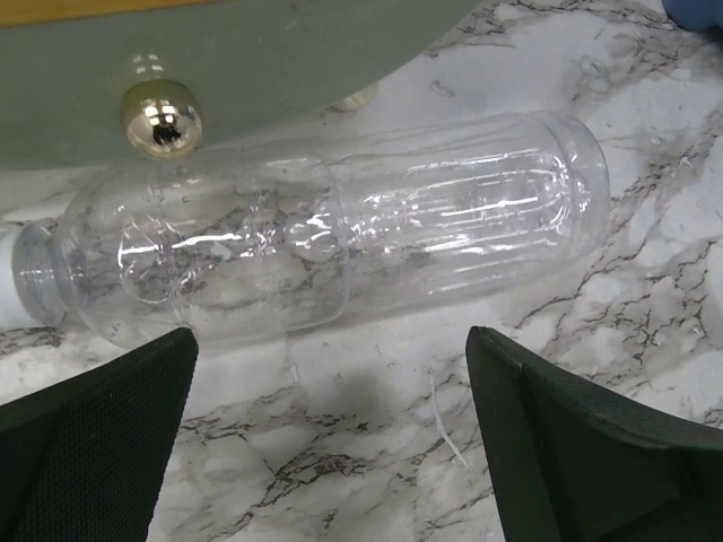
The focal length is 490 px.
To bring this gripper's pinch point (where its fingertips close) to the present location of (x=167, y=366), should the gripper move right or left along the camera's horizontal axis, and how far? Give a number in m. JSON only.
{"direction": "left", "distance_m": 0.040}

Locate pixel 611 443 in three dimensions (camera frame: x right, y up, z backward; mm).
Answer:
(36, -25, -70)

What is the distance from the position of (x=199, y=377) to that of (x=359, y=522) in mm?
83

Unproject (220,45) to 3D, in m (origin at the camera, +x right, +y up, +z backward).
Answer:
(-0.037, 0.060, -0.130)

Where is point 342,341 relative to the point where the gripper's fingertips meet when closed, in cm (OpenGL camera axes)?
(0.2, -0.8, -5.1)

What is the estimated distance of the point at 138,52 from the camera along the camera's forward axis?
12.2cm

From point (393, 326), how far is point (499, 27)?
163 millimetres

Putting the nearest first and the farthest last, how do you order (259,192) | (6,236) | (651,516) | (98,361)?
(651,516), (6,236), (98,361), (259,192)

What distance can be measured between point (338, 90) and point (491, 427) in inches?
4.80

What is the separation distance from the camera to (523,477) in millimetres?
104

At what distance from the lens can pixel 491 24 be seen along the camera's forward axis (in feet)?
0.813

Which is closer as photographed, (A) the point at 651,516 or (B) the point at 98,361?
(A) the point at 651,516

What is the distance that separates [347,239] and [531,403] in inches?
4.76

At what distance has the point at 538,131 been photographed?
0.775 ft

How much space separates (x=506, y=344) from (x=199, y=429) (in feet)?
0.392

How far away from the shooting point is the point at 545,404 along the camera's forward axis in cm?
9.3

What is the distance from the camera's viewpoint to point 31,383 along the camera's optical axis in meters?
0.172

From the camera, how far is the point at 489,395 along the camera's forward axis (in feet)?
0.419

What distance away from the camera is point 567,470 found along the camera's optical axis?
0.084 m

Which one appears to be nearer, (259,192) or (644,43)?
(259,192)

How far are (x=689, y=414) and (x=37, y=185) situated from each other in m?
0.299

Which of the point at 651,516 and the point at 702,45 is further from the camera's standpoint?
the point at 702,45

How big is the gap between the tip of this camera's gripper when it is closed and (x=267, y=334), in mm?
53

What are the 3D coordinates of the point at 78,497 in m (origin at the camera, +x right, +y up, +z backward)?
(-0.049, -0.039, -0.083)

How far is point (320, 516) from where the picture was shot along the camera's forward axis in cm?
18.5

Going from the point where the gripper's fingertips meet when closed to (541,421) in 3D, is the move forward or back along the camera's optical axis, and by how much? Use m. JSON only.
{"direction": "back", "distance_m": 0.054}

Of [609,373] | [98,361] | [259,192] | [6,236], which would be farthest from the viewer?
[609,373]
